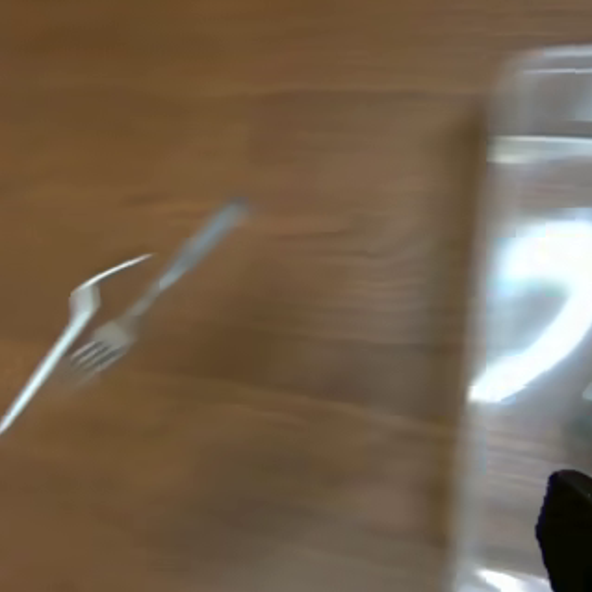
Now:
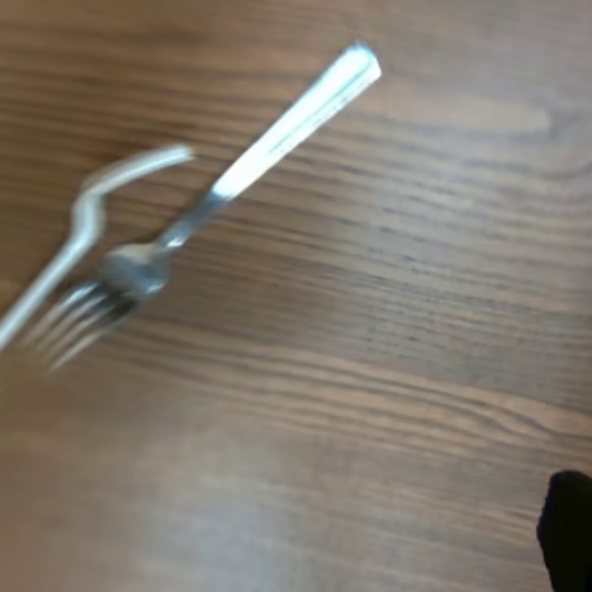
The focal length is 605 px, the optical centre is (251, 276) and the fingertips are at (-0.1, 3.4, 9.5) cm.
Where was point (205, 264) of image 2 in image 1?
[156, 328]
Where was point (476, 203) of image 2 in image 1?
[317, 277]
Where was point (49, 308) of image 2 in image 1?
[65, 361]
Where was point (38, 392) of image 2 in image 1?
[59, 417]
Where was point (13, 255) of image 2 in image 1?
[47, 328]
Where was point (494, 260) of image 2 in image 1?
[335, 312]
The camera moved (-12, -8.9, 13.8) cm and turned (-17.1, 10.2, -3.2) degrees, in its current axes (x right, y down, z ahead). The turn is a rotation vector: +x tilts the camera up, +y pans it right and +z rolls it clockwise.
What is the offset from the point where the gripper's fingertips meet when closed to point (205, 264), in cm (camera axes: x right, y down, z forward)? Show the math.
Same point in image 1: (156, 328)
Lens distortion: small
Corrected for the turn = (156, 328) rotated by (17.1, -10.2, 3.2) degrees = (39, 134)
Disparity in x = 39 - 205 = -166 px
Pixels from centre = 39 - 251 = -212 px
Depth = (focal length * move right - pixels from centre * move ahead) / disparity = (605 * (-12) - (-212) * 13.8) / (-166) = (-7260 - (-2925.6)) / (-166) = -4334.4 / (-166) = 26.1 cm
Right of the camera = (x - centre x) * depth / focal length = (205 - 251) * 26.1 / 605 = -2.0 cm
Down from the camera = (y - centre y) * depth / focal length = (264 - 276) * 26.1 / 605 = -0.5 cm
Offset = (right, down, depth) - fingertips = (-2.0, -0.5, 26.1) - (-0.1, 3.4, 9.5) = (-1.9, -3.9, 16.6) cm
If I closed now, would that point be between the fingertips? no
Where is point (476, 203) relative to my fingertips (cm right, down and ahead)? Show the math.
Same point in image 1: (317, 277)
Lens distortion: small
Corrected for the turn = (317, 277) rotated by (17.1, -10.2, 3.2) degrees = (214, 92)
Disparity in x = 214 - 476 = -262 px
Pixels from centre = 214 - 251 = -37 px
Depth = (focal length * move right - pixels from centre * move ahead) / disparity = (605 * (-12) - (-37) * 13.8) / (-262) = (-7260 - (-510.6)) / (-262) = -6749.4 / (-262) = 25.8 cm
Right of the camera = (x - centre x) * depth / focal length = (476 - 251) * 25.8 / 605 = 9.6 cm
Down from the camera = (y - centre y) * depth / focal length = (203 - 276) * 25.8 / 605 = -3.1 cm
Offset = (right, down, depth) - fingertips = (9.6, -3.1, 25.8) - (-0.1, 3.4, 9.5) = (9.7, -6.5, 16.3) cm
If I closed now, would that point be between the fingertips? no
